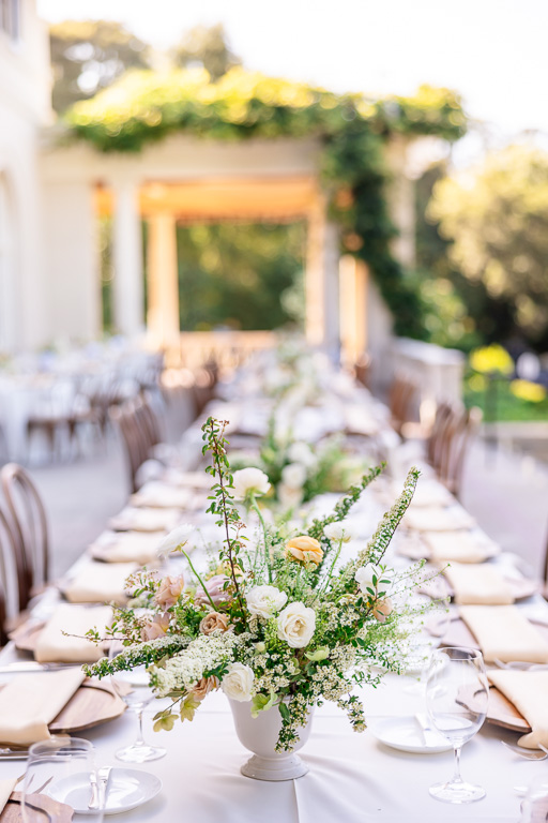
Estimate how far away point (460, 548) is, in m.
3.094
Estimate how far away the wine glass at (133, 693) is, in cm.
171.2
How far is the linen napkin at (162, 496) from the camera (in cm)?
400.8
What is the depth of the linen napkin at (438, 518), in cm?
350.4
